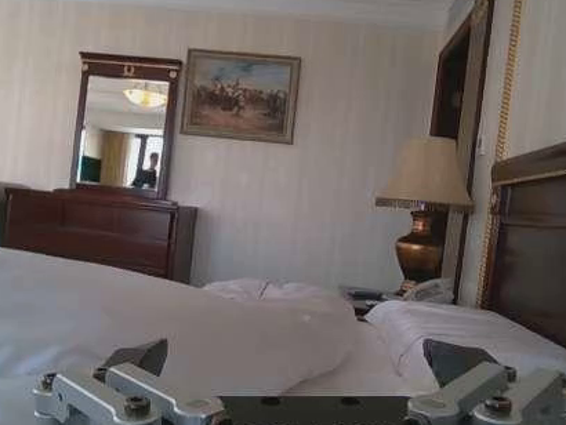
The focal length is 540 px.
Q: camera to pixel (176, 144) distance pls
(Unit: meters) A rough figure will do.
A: about 3.84 m
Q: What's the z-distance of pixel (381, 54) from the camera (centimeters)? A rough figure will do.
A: about 374 cm
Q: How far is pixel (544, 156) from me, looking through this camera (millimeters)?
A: about 1553 mm
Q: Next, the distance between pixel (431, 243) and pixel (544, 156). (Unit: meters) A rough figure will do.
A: about 0.89 m
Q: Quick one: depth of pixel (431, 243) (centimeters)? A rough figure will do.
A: about 238 cm
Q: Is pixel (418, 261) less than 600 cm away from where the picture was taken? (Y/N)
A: Y
